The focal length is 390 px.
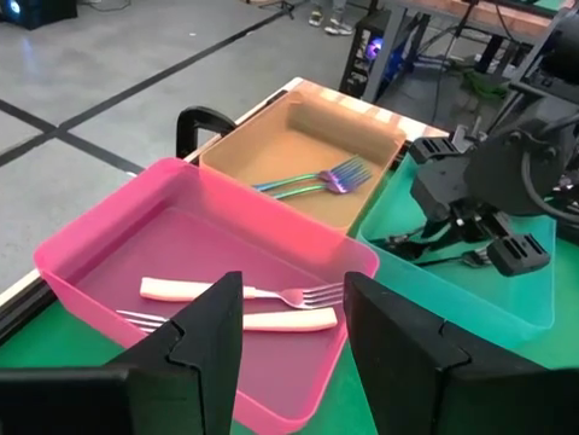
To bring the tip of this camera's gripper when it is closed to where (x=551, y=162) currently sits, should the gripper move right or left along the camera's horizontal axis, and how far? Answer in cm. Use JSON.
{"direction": "right", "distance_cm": 18.2}

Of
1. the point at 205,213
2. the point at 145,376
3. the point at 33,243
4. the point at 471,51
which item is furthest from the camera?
the point at 471,51

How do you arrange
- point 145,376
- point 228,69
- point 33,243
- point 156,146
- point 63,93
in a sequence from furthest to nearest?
point 228,69, point 63,93, point 156,146, point 33,243, point 145,376

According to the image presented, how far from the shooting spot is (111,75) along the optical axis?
7.762 ft

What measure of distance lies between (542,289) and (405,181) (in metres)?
0.231

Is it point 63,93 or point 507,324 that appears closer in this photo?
point 507,324

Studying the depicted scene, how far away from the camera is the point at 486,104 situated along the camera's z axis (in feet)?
8.610

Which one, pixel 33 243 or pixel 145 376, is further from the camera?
pixel 33 243

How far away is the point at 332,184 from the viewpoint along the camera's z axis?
534 millimetres

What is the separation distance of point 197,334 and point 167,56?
2.990m

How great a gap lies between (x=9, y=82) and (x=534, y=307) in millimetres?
2661

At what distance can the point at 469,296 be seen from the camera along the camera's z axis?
35.9 cm

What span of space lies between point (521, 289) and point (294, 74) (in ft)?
8.592

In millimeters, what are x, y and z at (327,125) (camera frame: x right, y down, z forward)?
(58, -145, 624)

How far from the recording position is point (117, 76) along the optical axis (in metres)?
2.366

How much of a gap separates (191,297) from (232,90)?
7.641 ft

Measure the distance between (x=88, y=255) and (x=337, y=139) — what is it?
0.406 m

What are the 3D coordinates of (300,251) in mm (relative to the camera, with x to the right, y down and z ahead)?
(11, 36, 408)

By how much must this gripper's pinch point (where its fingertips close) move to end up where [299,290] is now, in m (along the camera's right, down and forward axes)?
(0.008, 0.054, 0.291)

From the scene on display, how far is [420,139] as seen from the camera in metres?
0.469

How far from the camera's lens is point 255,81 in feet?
8.652

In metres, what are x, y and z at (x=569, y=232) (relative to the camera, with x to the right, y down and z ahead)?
(0.372, 0.020, 0.548)

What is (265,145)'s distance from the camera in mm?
583

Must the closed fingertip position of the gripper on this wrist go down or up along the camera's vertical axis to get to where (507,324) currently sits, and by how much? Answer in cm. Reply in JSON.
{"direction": "down", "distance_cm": 7.4}

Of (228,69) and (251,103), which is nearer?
(251,103)

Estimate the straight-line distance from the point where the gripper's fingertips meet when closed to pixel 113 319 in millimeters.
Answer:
229

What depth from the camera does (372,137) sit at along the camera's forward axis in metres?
0.601
